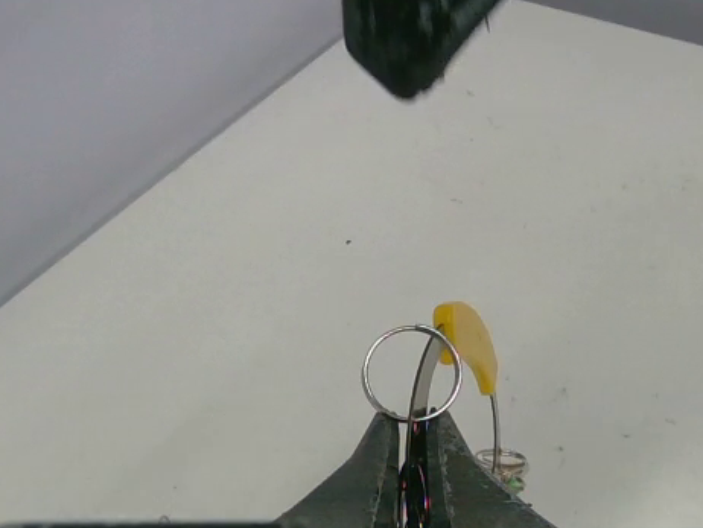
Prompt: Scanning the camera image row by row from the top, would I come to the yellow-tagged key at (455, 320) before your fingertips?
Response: yes

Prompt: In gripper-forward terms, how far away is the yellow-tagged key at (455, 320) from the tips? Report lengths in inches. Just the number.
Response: 1.3

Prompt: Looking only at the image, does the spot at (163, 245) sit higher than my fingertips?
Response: yes

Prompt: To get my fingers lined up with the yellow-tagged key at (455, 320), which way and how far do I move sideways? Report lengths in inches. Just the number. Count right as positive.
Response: 0.4

